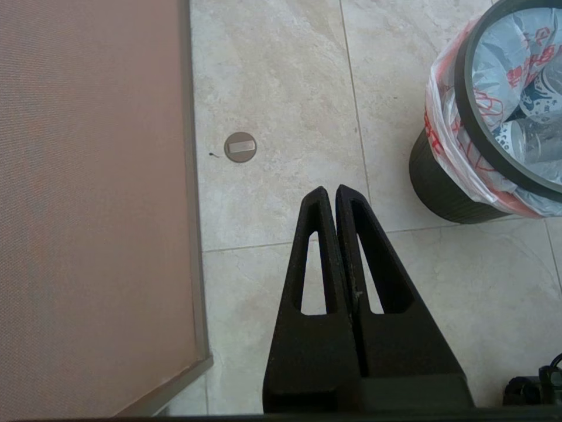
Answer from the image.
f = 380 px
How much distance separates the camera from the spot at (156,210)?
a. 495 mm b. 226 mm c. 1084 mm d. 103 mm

a

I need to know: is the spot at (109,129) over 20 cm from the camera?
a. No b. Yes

b

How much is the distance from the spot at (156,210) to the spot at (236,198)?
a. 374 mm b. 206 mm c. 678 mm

b

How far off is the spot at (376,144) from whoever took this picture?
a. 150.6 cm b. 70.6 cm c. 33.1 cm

b

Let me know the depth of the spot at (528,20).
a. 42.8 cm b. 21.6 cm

a

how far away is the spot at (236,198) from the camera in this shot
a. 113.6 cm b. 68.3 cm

b

